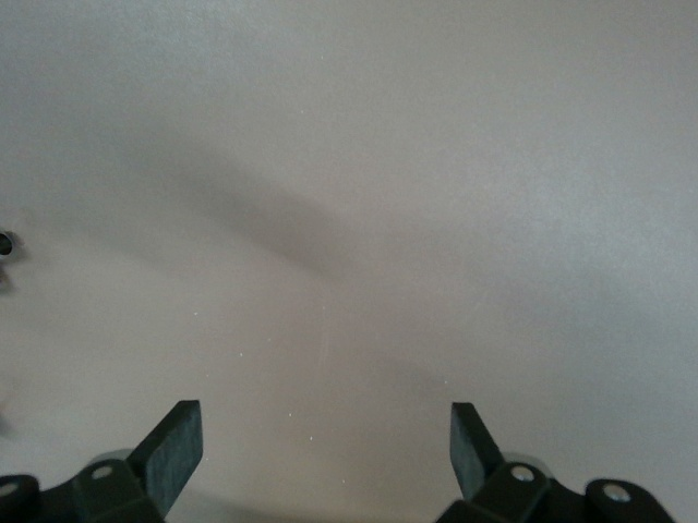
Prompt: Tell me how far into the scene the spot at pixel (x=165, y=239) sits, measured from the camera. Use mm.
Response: About 273 millimetres

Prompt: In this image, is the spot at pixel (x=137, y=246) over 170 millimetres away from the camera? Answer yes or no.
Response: Yes

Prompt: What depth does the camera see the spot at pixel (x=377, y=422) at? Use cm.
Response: About 31.4 centimetres

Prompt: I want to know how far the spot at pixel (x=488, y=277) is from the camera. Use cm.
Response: About 27.6 centimetres

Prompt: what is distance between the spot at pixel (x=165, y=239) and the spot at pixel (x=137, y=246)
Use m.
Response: About 0.020 metres

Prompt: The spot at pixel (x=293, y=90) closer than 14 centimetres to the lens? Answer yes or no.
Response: No

